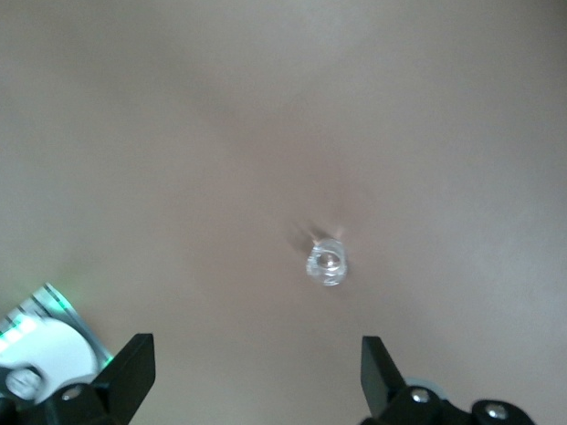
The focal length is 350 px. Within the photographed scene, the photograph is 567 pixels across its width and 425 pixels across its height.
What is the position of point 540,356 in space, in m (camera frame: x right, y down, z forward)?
(0.355, 0.199, 0.481)

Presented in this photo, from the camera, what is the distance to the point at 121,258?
571 mm

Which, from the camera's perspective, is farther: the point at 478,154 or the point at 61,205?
the point at 61,205

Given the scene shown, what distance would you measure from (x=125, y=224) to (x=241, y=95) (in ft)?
0.896

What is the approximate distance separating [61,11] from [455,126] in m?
0.559

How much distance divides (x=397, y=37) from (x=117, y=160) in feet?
1.396

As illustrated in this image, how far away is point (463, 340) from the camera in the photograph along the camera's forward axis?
496 mm

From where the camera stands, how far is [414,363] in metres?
0.517

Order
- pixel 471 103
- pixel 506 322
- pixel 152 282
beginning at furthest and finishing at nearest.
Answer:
1. pixel 152 282
2. pixel 506 322
3. pixel 471 103

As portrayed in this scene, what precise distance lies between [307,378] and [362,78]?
451 millimetres

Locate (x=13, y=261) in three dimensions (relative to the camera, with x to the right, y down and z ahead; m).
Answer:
(-0.472, 0.085, 0.612)

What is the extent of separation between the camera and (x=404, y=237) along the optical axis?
48.0 cm

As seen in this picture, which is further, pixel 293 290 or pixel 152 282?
pixel 152 282

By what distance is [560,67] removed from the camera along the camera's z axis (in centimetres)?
40.4

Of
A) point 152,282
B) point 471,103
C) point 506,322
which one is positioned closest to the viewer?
point 471,103

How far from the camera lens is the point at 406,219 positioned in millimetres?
474

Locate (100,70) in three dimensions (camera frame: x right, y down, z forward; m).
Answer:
(-0.263, -0.205, 0.507)

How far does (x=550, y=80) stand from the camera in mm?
408

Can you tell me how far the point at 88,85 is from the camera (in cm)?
51.6

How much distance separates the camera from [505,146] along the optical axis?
1.417ft

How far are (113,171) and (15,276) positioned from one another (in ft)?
0.942

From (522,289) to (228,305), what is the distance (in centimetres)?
41.7
